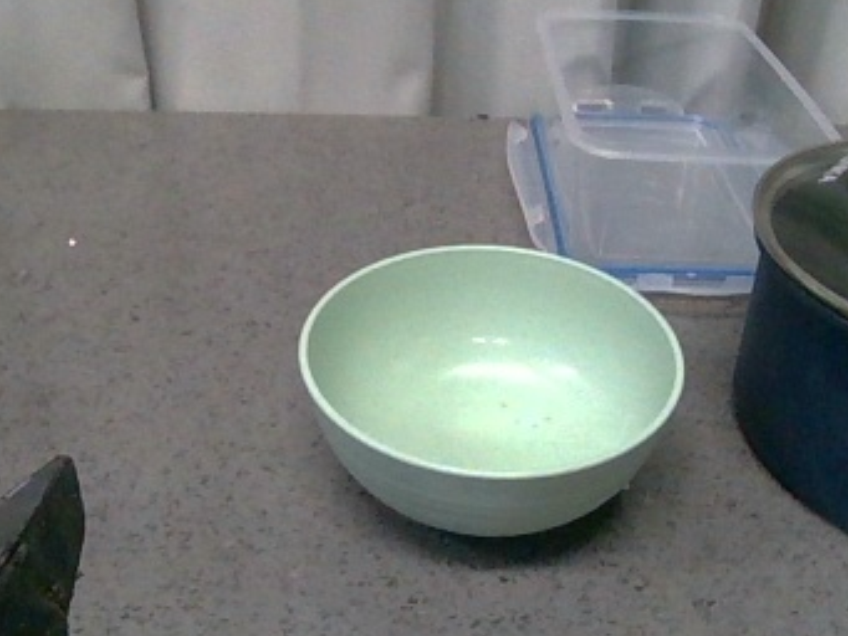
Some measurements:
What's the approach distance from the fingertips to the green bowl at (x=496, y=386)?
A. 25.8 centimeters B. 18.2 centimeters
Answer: A
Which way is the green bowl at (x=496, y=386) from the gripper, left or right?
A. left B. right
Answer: B
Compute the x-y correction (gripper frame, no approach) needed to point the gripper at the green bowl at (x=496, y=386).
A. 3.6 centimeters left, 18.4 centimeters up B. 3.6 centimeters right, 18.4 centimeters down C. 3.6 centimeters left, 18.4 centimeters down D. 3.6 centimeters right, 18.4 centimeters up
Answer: B
